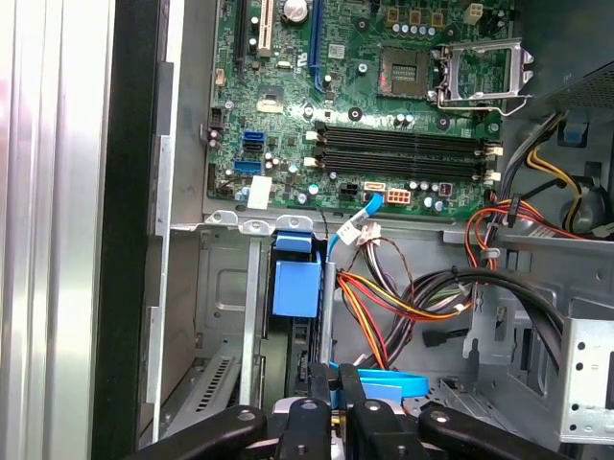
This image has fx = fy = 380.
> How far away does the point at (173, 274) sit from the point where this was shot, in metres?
0.255
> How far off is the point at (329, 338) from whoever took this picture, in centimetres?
19.2
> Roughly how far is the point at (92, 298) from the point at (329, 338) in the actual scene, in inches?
9.8
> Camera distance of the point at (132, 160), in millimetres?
160
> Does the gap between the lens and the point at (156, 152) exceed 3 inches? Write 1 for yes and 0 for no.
1
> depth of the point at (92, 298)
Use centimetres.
33.6
